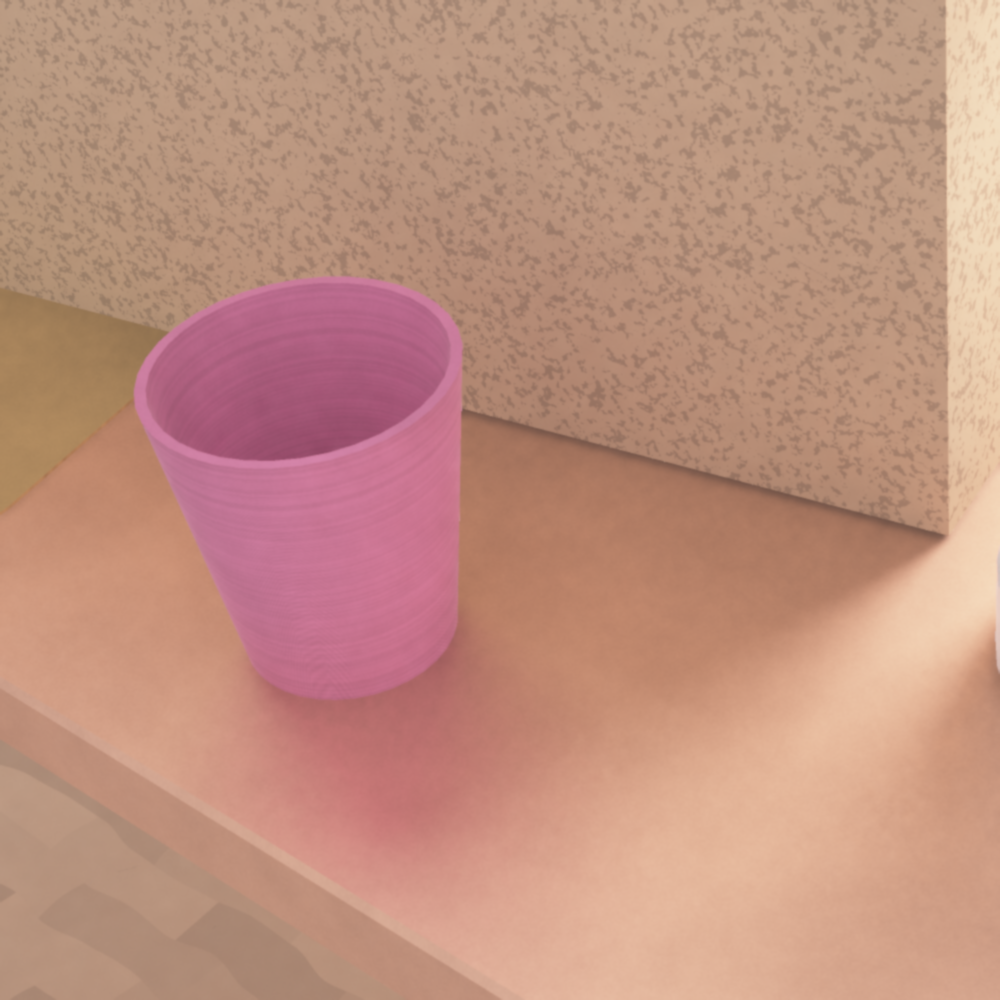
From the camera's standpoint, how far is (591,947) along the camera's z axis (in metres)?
0.559

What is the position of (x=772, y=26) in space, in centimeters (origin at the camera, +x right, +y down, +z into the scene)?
(6.7, -11.7, 59.1)

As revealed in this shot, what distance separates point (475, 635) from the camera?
2.139 ft

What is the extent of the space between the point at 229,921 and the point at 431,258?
867 millimetres

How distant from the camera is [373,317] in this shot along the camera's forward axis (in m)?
0.639

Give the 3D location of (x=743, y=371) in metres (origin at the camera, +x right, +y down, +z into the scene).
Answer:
(0.068, -0.036, 0.664)

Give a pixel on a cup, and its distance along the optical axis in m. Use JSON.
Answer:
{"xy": [337, 524], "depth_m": 0.590}

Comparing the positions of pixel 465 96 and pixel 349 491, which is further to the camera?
pixel 465 96

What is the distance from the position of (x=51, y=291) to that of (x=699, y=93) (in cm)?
28.3

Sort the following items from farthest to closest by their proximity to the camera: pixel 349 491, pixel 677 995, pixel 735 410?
pixel 735 410 → pixel 349 491 → pixel 677 995

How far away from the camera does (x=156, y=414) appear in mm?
612

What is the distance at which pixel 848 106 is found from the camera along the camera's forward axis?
1.947 ft

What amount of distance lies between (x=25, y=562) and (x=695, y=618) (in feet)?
0.657

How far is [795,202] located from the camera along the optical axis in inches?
24.41

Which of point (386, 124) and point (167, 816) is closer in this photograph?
point (167, 816)

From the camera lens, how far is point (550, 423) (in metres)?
0.718

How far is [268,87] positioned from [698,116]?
143mm

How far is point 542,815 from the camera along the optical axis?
0.595 m
